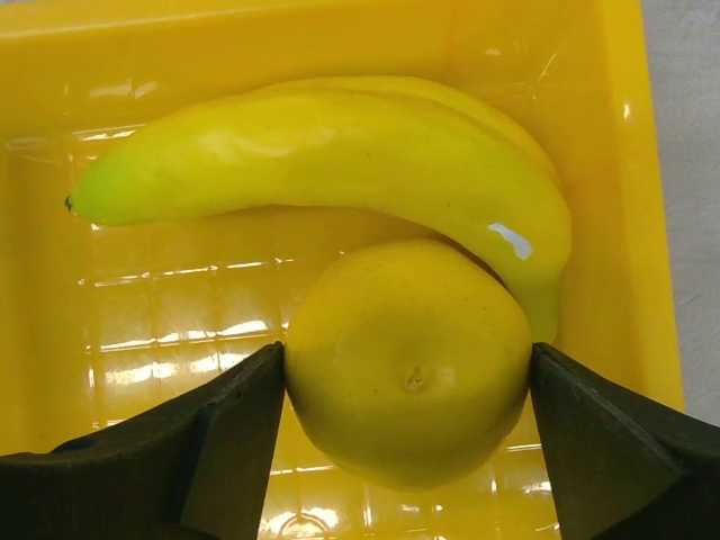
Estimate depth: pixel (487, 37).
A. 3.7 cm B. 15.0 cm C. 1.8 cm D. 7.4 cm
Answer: B
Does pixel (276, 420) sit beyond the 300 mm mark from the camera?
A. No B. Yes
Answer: A
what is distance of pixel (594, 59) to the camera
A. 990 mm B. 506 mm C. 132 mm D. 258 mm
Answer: C
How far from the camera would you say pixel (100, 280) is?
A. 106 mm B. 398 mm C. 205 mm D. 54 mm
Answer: C
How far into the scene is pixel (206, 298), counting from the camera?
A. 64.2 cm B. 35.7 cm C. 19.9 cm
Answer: C
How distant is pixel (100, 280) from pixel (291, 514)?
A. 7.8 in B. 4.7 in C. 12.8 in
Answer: B
